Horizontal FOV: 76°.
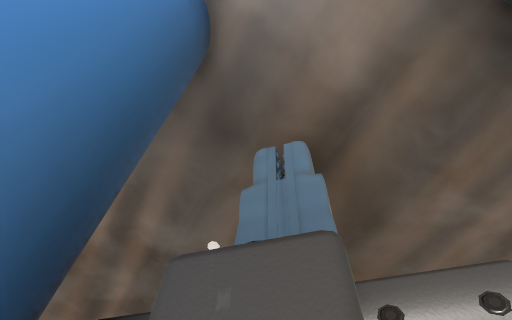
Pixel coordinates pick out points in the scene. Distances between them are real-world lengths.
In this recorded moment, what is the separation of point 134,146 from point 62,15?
0.028 m

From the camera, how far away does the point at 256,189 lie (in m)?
0.124

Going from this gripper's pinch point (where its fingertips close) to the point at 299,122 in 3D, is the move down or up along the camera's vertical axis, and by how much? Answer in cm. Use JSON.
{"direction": "up", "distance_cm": 2.5}

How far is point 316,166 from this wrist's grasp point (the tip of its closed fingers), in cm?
4.8

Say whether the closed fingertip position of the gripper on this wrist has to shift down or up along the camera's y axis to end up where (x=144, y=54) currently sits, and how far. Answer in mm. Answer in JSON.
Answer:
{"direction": "up", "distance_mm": 30}

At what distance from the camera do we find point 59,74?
0.050 m

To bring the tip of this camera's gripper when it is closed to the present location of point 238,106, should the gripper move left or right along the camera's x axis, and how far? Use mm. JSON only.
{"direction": "left", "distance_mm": 24}

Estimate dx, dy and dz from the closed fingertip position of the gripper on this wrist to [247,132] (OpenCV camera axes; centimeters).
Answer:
(-1.9, -2.0, 3.2)

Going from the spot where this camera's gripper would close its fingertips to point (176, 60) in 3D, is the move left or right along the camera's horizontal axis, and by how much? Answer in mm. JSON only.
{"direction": "left", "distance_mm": 39}

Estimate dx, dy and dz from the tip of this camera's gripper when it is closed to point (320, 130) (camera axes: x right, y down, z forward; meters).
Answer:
(0.022, -0.021, 0.030)

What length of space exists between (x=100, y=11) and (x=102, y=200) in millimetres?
39

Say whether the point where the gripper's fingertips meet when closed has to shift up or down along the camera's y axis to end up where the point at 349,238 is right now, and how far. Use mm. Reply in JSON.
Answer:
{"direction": "down", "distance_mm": 51}

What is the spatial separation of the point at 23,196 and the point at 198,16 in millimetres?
117

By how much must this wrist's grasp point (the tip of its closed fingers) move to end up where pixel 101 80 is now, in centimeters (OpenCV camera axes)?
(-4.2, -1.9, -9.8)

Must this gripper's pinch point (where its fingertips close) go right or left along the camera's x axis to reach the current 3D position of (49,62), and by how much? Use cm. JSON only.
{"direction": "left", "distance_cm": 4.5}

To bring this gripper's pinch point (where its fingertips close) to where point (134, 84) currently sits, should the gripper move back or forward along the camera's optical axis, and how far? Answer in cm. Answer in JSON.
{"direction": "back", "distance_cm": 8.6}

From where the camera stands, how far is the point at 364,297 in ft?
0.216

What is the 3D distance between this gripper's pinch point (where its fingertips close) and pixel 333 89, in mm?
52

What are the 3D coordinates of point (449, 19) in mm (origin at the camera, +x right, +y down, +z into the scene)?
(91, -66, 155)

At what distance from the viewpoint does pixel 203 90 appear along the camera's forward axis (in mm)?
178
